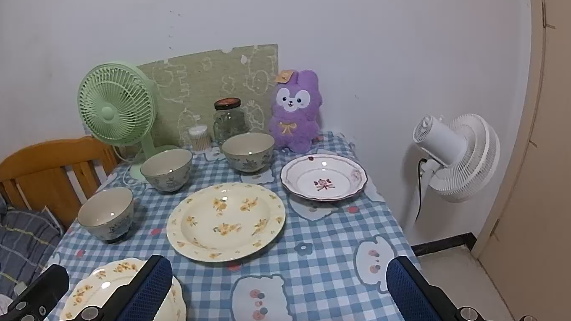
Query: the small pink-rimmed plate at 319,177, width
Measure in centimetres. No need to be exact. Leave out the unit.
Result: 18
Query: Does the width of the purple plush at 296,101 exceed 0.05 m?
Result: yes
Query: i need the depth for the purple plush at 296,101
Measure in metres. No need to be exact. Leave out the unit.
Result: 0.64
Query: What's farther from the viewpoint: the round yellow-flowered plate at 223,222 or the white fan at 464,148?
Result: white fan
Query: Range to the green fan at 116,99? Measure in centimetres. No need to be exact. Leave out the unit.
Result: 46
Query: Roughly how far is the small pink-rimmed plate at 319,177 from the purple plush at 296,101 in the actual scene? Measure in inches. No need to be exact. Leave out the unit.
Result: 8
